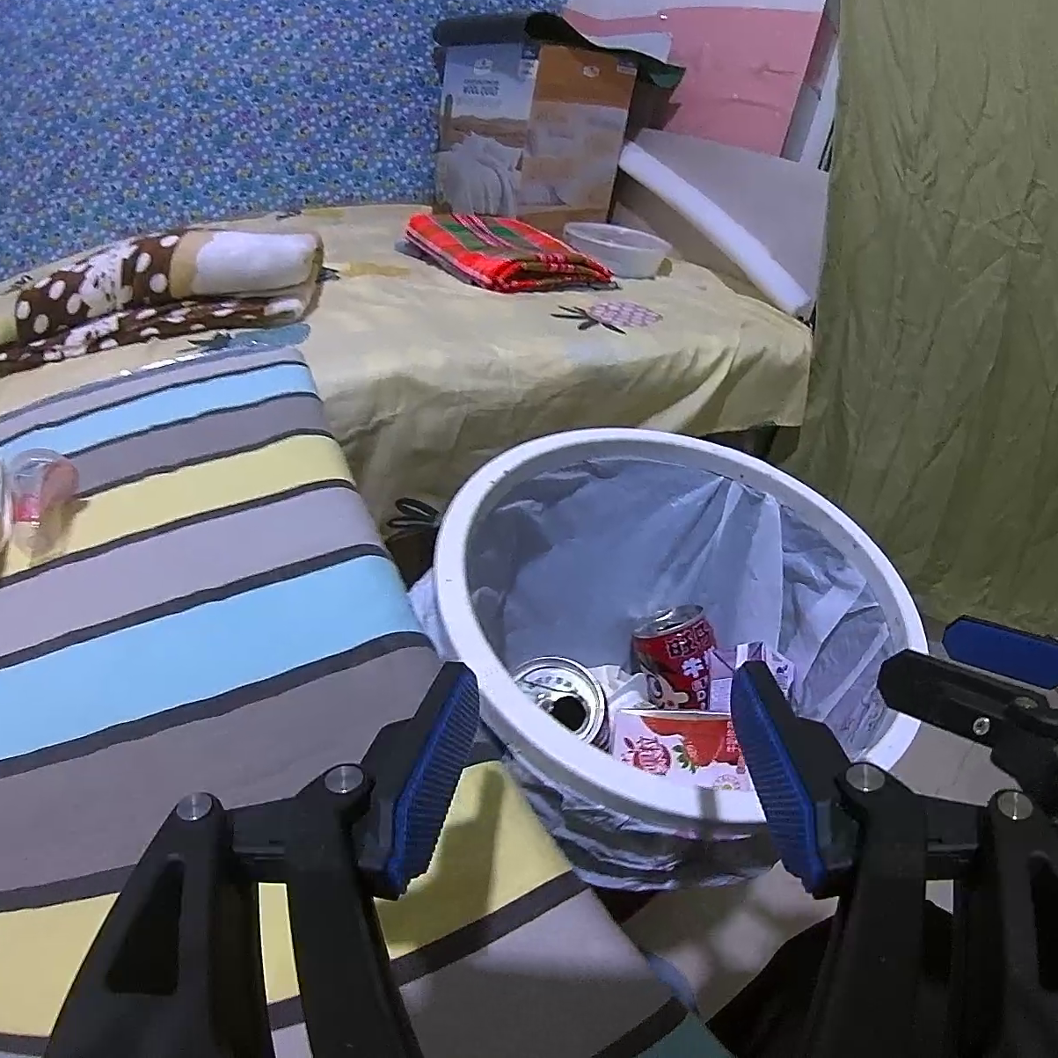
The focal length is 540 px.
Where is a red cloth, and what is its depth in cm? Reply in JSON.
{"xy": [503, 253], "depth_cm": 77.2}
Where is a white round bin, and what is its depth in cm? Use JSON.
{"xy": [472, 618], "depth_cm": 19.3}
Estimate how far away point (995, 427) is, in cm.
79.2
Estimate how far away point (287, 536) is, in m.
0.208
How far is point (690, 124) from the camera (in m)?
1.055
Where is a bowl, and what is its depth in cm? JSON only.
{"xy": [619, 250], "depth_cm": 99.0}
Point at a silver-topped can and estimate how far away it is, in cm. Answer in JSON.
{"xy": [558, 694], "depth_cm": 23.1}
